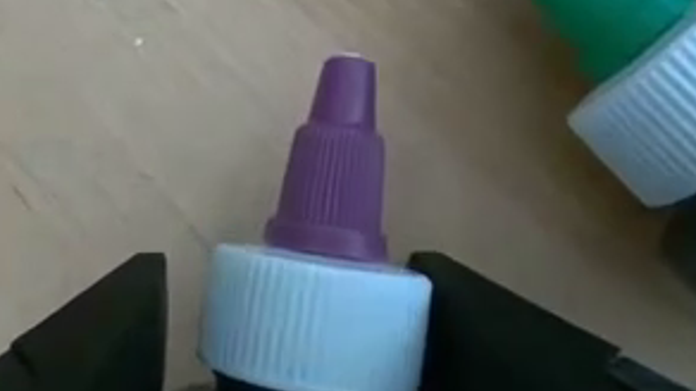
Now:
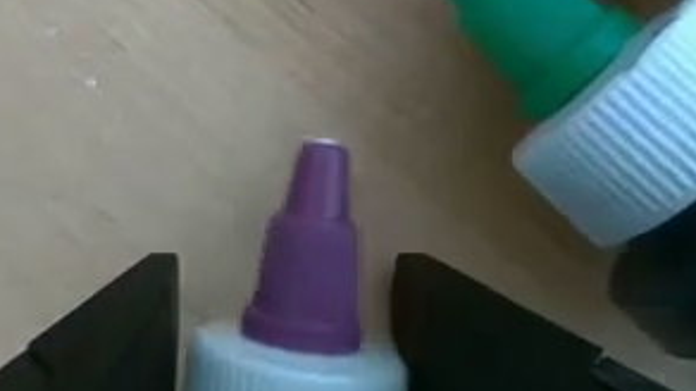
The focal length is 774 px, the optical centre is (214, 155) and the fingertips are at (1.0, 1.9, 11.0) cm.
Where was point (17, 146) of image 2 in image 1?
[58, 103]
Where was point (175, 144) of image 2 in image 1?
[219, 104]
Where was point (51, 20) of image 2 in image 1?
out of view
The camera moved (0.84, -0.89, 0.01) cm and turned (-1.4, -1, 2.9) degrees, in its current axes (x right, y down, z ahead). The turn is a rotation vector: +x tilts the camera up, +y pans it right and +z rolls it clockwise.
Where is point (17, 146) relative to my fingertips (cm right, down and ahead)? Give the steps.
Match in image 1: (58, 103)
Lens distortion: small
Without the rotation = (58, 103) rotated by (1.4, 1, -2.9) degrees = (69, 92)
Shift in y = 92 − 146 = -54 px
Pixels from centre = 92 − 155 = -63 px
Depth = (focal length × move down − pixels from centre × move ahead) / shift = (774 × (-0.89) − (-63) × 0.01) / (-54) = (-688.86 − (-0.63)) / (-54) = -688.23 / (-54) = 12.7 cm
Right of the camera = (x − centre x) × depth / focal length = (17 − 214) × 12.7 / 774 = -3.2 cm
Down from the camera = (y − centre y) × depth / focal length = (146 − 155) × 12.7 / 774 = -0.1 cm
Offset = (right, down, depth) − fingertips = (-3.2, -0.1, 12.7) − (1.0, 1.9, 11.0) = (-4.2, -2.0, 1.7) cm
If I closed now, would that point be between the fingertips? no
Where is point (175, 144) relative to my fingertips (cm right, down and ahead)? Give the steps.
Match in image 1: (219, 104)
Lens distortion: small
Without the rotation = (219, 104) rotated by (1.4, 1, -2.9) degrees = (229, 84)
Shift in y = 84 − 144 = -60 px
Pixels from centre = 84 − 155 = -71 px
Depth = (focal length × move down − pixels from centre × move ahead) / shift = (774 × (-0.89) − (-71) × 0.01) / (-60) = (-688.86 − (-0.71)) / (-60) = -688.15 / (-60) = 11.5 cm
Right of the camera = (x − centre x) × depth / focal length = (175 − 214) × 11.5 / 774 = -0.6 cm
Down from the camera = (y − centre y) × depth / focal length = (144 − 155) × 11.5 / 774 = -0.2 cm
Offset = (right, down, depth) − fingertips = (-0.6, -0.2, 11.5) − (1.0, 1.9, 11.0) = (-1.6, -2.1, 0.5) cm
If I closed now, would that point be between the fingertips? maybe
